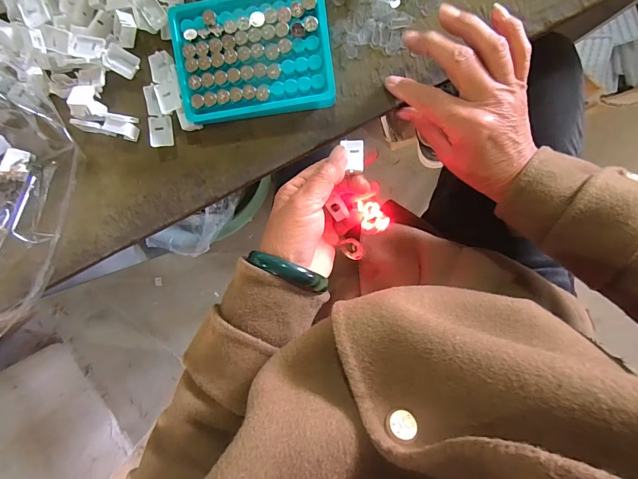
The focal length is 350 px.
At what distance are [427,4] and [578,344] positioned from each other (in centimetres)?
28.0

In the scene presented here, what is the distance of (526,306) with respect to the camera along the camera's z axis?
22.2 cm

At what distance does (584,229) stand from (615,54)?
79.1 cm

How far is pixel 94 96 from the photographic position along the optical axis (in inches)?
12.34

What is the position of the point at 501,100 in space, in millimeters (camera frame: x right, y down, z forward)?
(135, -103, 253)

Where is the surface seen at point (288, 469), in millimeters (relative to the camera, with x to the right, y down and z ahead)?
(-14, 109, 171)

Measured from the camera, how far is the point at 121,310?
1138mm

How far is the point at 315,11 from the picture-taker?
0.28 meters

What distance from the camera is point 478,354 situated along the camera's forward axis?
6.50 inches

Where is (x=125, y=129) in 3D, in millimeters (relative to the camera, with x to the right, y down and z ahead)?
(-171, -97, 315)

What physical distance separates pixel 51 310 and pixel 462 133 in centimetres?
129.4

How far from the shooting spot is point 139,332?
117.6 centimetres

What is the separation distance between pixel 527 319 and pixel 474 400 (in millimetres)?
84

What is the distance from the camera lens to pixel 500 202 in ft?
0.98

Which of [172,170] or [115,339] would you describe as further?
[115,339]

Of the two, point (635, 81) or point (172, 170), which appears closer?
point (172, 170)

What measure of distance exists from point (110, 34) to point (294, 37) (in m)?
0.17

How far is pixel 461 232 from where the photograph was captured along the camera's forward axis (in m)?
0.45

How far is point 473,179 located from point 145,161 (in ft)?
0.98

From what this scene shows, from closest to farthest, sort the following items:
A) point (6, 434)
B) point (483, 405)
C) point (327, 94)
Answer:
point (483, 405) < point (327, 94) < point (6, 434)

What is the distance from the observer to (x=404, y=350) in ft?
0.60

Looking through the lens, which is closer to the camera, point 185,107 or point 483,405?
point 483,405

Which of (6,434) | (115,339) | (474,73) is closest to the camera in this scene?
(474,73)
